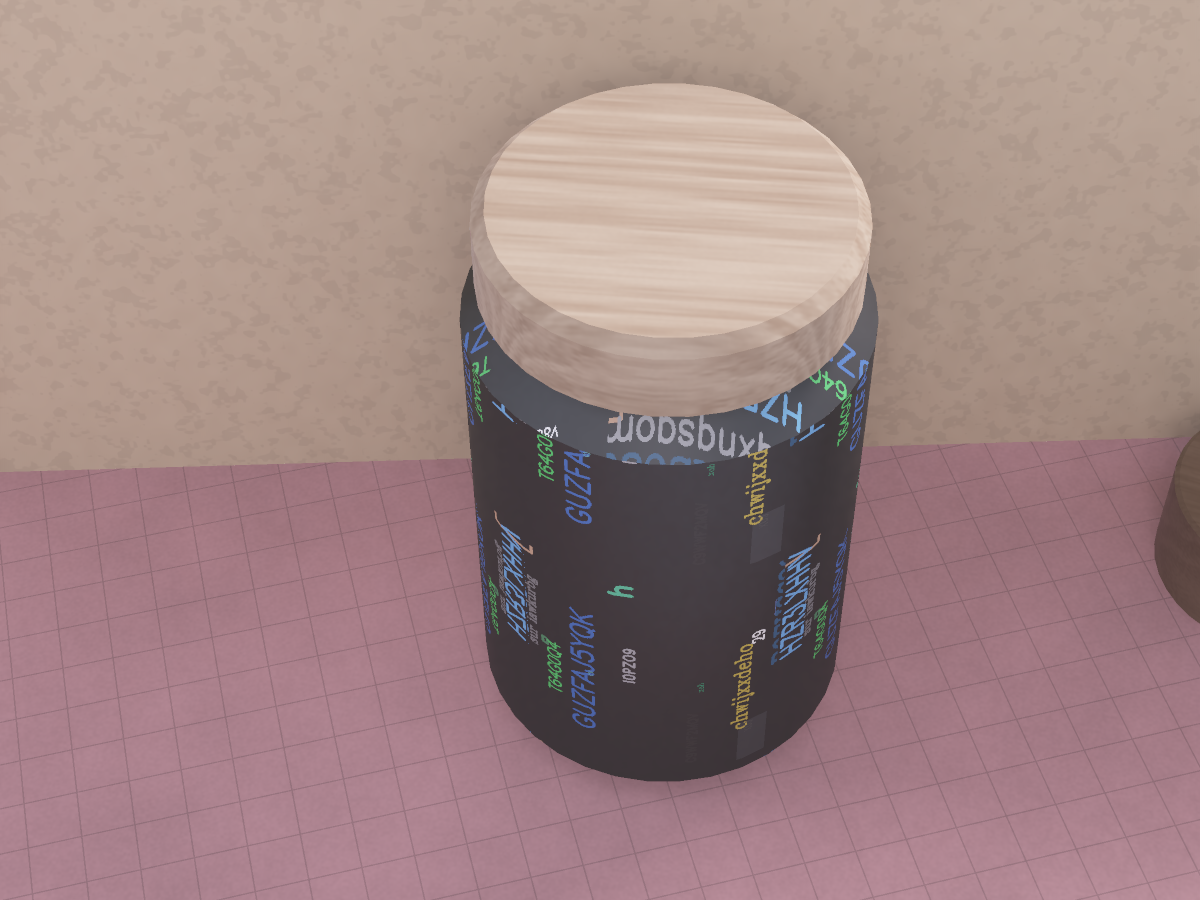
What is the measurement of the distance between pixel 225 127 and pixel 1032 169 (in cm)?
13.1

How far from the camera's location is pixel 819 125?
34.5 cm

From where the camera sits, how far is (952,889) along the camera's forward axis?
0.342 metres

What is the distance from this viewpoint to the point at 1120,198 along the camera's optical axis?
0.358 meters

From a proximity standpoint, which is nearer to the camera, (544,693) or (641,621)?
(641,621)

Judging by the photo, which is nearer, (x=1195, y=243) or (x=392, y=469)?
(x=1195, y=243)

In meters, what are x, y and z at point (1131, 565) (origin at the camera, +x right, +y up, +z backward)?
(0.095, -0.021, -0.385)

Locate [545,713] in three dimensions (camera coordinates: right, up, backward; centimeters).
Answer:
(-0.9, -4.2, -34.7)

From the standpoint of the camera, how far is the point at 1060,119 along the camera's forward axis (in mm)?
345

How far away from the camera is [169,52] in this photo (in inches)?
12.97

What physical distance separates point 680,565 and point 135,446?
0.134 meters

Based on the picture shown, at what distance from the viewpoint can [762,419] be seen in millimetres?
291

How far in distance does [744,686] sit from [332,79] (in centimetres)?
11.4

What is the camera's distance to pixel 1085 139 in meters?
0.349

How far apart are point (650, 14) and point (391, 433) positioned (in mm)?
105

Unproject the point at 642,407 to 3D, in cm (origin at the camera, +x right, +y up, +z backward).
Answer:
(0.6, 0.6, -28.5)

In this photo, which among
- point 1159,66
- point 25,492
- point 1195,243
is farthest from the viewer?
point 25,492

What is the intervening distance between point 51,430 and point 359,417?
5.6 centimetres

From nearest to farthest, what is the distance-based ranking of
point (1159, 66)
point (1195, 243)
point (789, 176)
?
point (789, 176)
point (1159, 66)
point (1195, 243)

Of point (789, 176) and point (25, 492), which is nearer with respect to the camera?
point (789, 176)

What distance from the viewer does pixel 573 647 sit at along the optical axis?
0.327m

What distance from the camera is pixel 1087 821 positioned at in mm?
350

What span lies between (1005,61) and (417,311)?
108 mm
